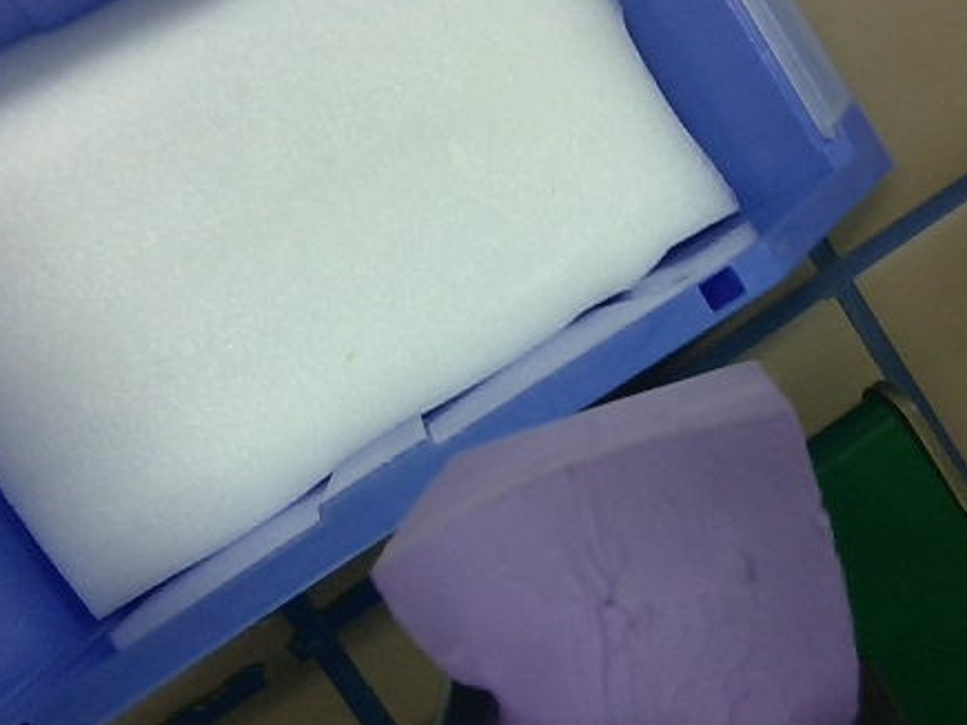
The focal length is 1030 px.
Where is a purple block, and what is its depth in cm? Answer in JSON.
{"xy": [619, 568], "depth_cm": 13.5}
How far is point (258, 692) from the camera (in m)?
0.363
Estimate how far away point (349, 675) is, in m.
0.369
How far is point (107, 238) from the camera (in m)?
0.329
